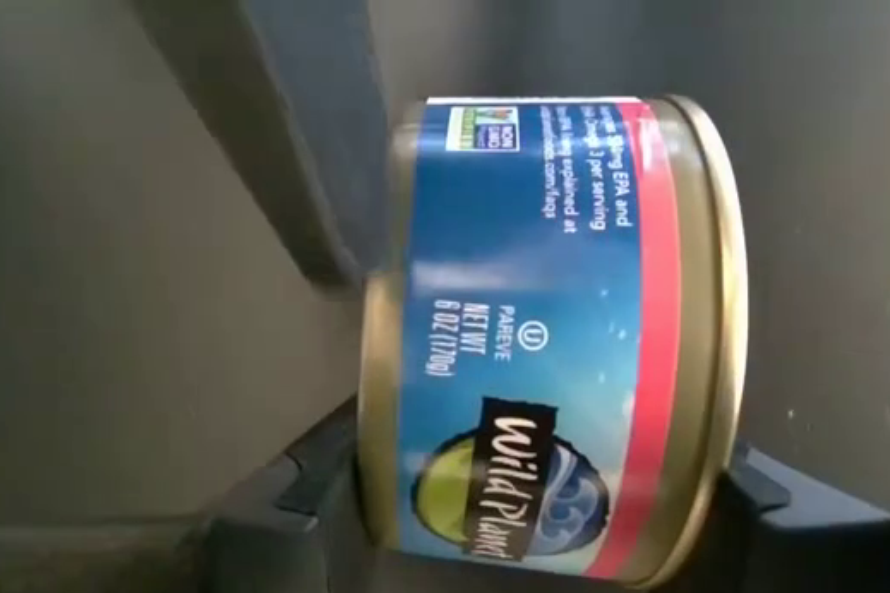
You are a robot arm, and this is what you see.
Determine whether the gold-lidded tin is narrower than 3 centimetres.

no

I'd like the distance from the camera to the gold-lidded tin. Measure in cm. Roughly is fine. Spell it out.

six centimetres

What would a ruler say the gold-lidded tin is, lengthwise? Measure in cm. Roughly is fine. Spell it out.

seven centimetres

